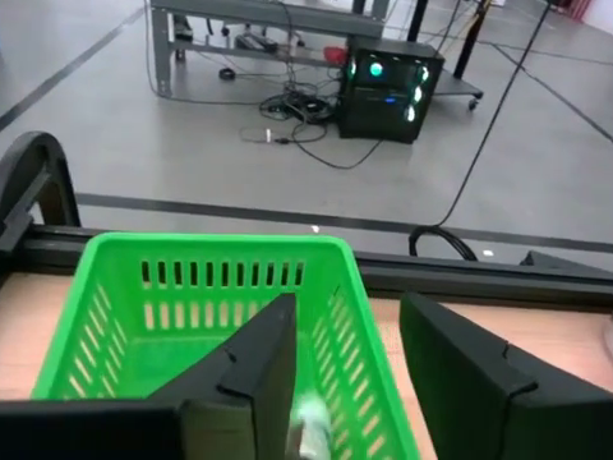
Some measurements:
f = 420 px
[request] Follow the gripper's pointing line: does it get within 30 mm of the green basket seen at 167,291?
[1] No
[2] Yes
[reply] [1] No
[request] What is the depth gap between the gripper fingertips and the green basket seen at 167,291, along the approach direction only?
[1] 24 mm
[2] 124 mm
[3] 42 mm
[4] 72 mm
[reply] [4] 72 mm
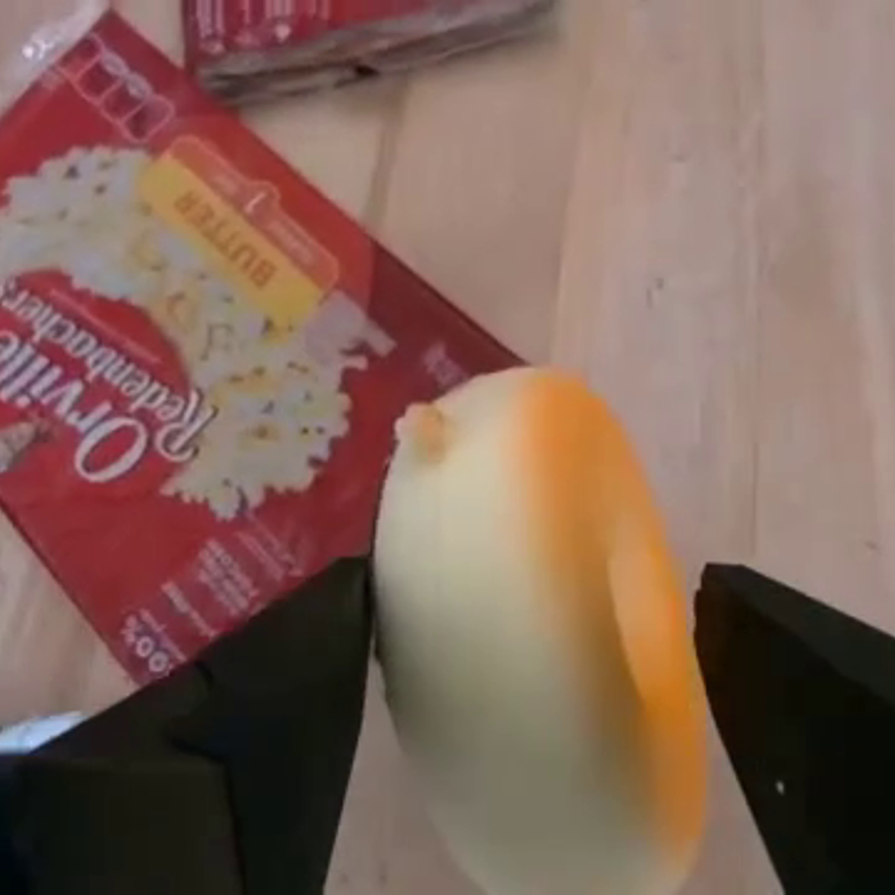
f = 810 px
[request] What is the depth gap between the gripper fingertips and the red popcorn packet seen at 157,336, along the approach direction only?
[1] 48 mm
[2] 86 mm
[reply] [2] 86 mm
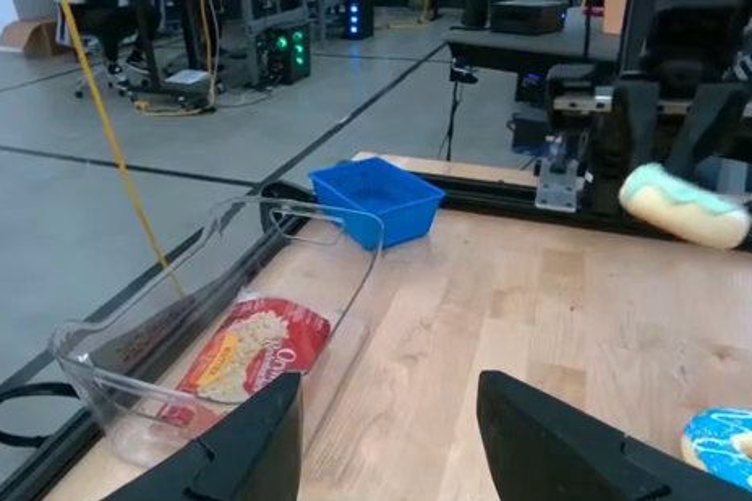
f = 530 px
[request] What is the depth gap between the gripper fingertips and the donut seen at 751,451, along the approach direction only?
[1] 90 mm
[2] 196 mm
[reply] [2] 196 mm
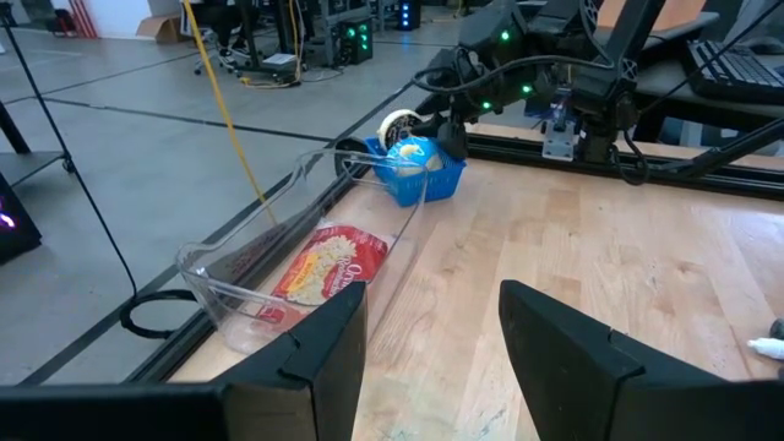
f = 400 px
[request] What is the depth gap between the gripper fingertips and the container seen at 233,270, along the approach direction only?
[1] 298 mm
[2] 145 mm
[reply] [1] 298 mm
